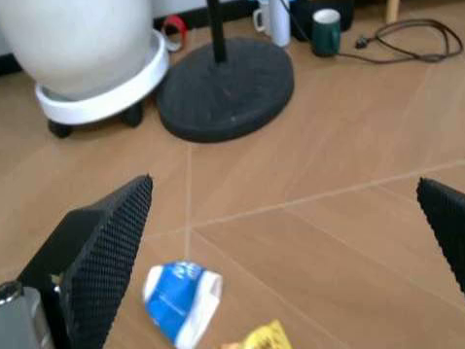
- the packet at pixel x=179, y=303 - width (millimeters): 113
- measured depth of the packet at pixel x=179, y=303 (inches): 19.3
